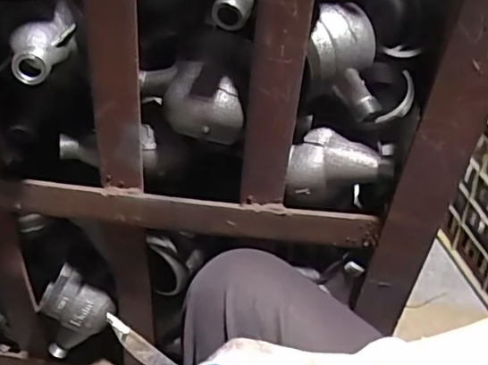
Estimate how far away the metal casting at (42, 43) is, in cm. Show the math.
Edges: (10, 67), (76, 24)
Actual size ≈ 6.0 cm
Size in the image = √((76 − 10)² + (67 − 24)²) = 79 px
Focal length ≈ 550 px
Distance from the camera = focal length × actual size / size in the image = 550 × 6.0 / 79 = 41.8 cm
